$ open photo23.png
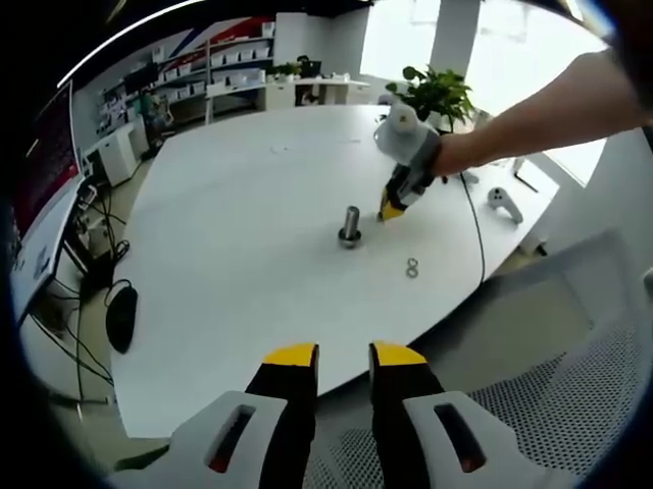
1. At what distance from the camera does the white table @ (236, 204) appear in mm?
about 398 mm
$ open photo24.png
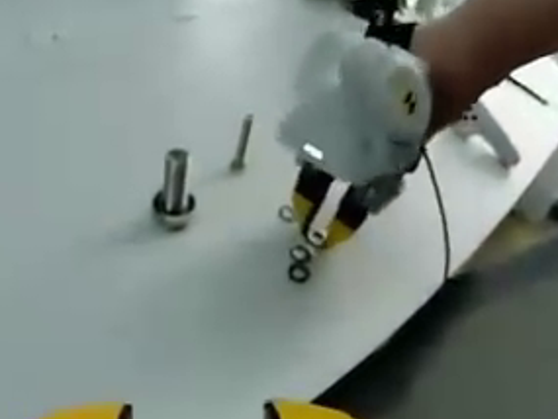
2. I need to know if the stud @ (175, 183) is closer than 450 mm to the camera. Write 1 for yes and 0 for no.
1
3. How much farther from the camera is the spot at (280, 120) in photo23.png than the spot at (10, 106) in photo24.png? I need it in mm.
410 mm
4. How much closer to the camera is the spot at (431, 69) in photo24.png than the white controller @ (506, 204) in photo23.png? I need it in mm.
237 mm
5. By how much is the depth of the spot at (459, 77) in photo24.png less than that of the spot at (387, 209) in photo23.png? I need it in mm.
124 mm
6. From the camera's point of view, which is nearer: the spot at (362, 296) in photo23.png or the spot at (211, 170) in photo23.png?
the spot at (362, 296) in photo23.png
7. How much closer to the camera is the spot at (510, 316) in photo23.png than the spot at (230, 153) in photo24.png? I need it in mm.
148 mm
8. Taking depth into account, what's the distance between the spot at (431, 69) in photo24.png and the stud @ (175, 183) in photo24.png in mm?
about 198 mm
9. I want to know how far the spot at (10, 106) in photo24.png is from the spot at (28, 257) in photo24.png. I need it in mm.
about 226 mm
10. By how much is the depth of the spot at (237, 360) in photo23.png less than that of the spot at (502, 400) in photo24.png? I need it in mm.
70 mm
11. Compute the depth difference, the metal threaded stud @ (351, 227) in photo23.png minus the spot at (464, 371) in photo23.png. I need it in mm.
about 102 mm
